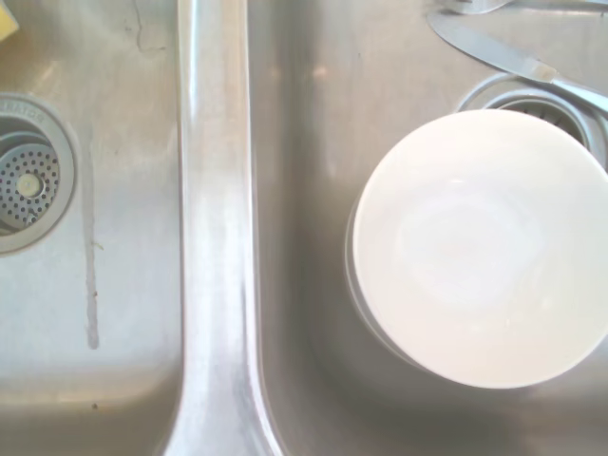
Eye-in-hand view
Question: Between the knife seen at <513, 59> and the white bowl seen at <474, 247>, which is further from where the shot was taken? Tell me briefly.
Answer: Probably the knife.

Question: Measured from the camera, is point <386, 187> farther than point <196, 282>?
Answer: Yes.

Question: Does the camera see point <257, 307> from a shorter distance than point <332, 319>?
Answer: Yes.

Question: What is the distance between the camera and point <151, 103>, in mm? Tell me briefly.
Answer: Maybe 429 mm.

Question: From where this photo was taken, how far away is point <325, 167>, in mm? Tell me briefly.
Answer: Close to 425 mm.

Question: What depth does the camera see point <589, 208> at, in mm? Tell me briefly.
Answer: 320 mm, roughly.

